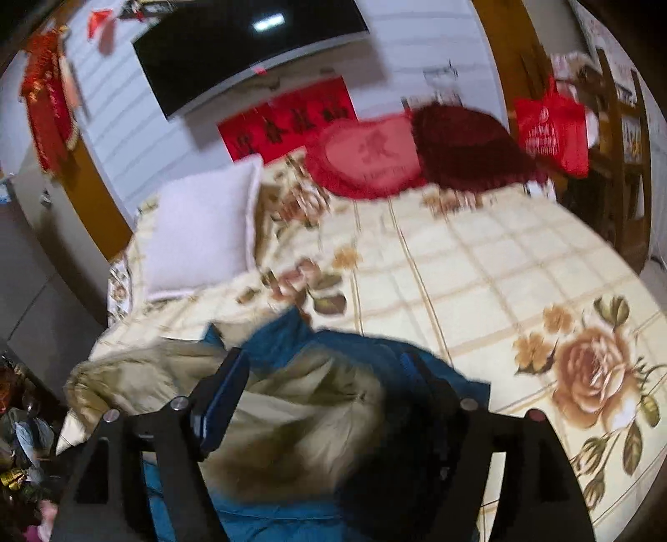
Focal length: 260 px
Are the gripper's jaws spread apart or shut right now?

The gripper is open, with its jaws spread apart.

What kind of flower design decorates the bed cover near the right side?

a large brown rose with leaves

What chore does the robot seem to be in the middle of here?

handling clothes on a bed

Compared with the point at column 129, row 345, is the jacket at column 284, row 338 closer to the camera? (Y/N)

Y

